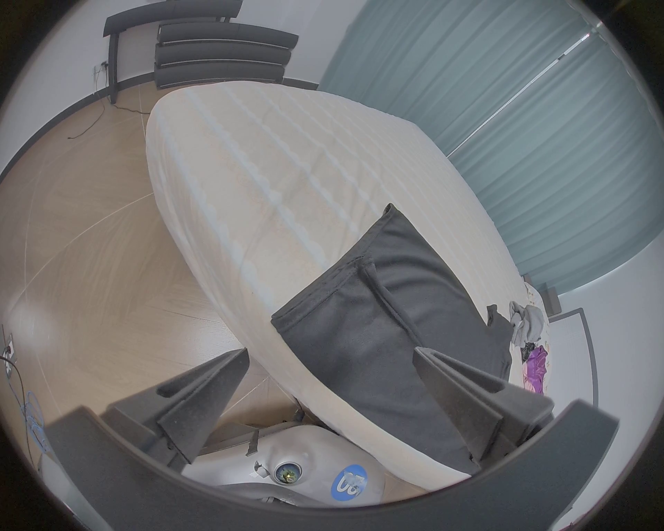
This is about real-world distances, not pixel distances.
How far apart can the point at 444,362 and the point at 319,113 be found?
52.3 cm

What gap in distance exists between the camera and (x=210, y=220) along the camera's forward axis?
178 mm

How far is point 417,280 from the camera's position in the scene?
264mm

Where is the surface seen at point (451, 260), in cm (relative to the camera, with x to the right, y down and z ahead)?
(27.5, -1.2, 36.5)

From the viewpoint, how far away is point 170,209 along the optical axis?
0.850ft

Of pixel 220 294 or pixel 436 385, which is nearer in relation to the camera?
pixel 436 385

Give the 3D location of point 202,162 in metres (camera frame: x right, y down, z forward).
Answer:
(-0.170, -0.137, 0.186)

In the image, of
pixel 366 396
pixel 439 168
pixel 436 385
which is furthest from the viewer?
pixel 439 168

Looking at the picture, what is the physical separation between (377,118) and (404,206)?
0.522 m

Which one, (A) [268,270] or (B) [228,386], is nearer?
(B) [228,386]

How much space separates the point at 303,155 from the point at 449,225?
41.9 cm

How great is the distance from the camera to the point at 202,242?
0.199 meters

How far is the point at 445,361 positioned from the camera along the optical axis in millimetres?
70

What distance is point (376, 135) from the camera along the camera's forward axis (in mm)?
463

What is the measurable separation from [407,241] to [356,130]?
1.157 ft

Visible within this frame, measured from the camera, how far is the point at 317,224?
8.89 inches

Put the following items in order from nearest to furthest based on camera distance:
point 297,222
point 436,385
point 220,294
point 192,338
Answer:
point 436,385 → point 297,222 → point 220,294 → point 192,338

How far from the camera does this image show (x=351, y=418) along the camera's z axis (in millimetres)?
170

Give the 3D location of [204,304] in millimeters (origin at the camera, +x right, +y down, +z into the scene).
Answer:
(-382, 117, 469)

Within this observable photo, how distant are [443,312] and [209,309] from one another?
1.958 feet

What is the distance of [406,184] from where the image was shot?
1.320 ft

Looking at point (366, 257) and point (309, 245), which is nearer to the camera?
point (309, 245)

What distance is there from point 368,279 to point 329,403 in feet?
0.513
